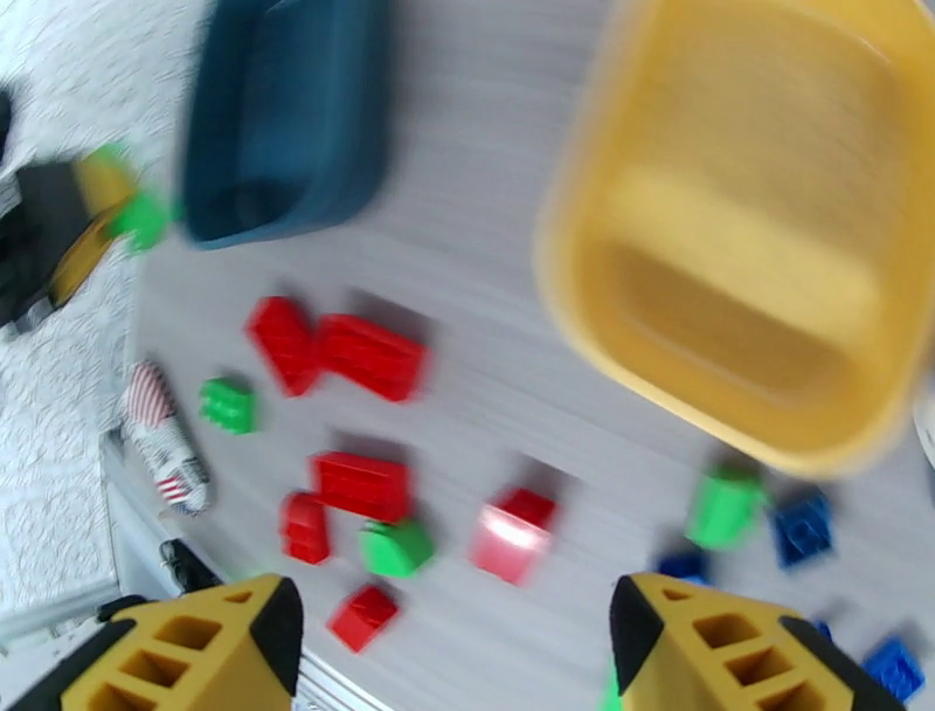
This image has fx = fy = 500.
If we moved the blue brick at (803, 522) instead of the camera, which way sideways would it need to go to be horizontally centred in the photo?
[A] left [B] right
A
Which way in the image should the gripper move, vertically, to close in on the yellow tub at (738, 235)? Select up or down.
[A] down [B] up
B
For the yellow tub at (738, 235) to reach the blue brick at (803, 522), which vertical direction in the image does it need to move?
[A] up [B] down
B
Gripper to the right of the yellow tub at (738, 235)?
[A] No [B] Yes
A
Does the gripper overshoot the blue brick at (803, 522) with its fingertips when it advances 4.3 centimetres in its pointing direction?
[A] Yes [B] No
B
